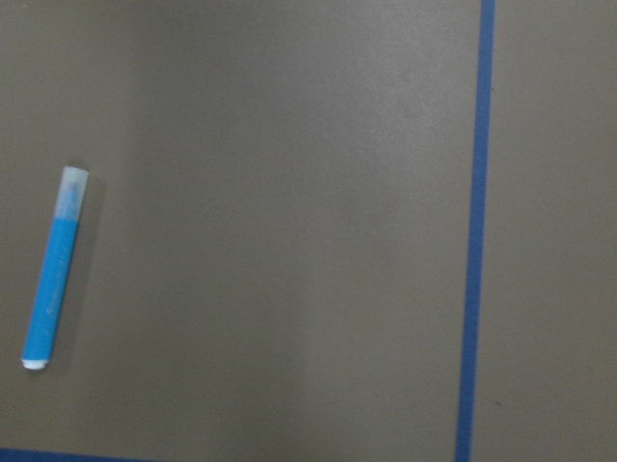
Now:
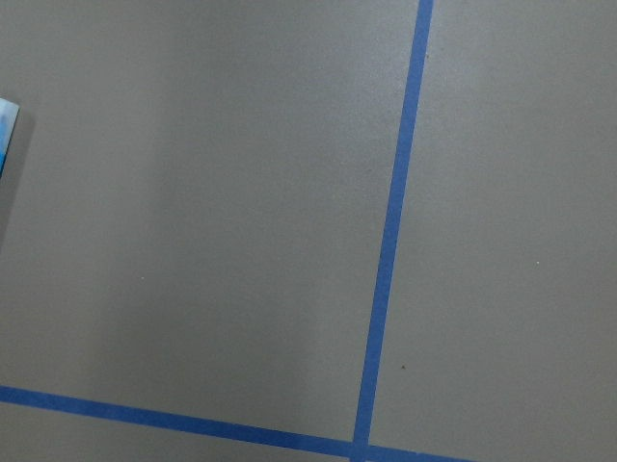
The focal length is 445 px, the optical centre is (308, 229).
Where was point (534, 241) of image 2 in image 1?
[581, 253]
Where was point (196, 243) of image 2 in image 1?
[243, 275]
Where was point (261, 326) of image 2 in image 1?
[314, 355]
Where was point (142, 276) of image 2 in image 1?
[191, 311]
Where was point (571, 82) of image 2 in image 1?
[605, 92]
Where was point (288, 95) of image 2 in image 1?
[325, 121]
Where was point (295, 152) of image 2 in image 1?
[336, 178]
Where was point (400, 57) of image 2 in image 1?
[434, 77]
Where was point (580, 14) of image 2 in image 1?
[609, 25]
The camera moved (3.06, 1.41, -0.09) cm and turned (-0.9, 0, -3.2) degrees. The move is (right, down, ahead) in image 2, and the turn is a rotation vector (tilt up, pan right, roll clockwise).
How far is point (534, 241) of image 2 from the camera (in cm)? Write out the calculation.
In image 1: (581, 253)
Lens distortion: small
Without the rotation = (581, 253) rotated by (0.9, 0, 3.2) degrees = (579, 261)
Shift in x = 579 - 534 = 45 px
Pixels from centre = 579 - 308 = 271 px
Depth = (focal length * move right - pixels from centre * move ahead) / shift = (445 * 3.06 - 271 * (-0.09)) / 45 = (1361.7 - (-24.39)) / 45 = 1386.09 / 45 = 30.8 cm
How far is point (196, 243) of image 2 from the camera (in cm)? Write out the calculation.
In image 1: (243, 275)
Lens distortion: small
Without the rotation = (243, 275) rotated by (0.9, 0, 3.2) degrees = (241, 264)
Shift in x = 241 - 196 = 45 px
Pixels from centre = 241 - 308 = -67 px
Depth = (focal length * move right - pixels from centre * move ahead) / shift = (445 * 3.06 - (-67) * (-0.09)) / 45 = (1361.7 - 6.03) / 45 = 1355.67 / 45 = 30.1 cm
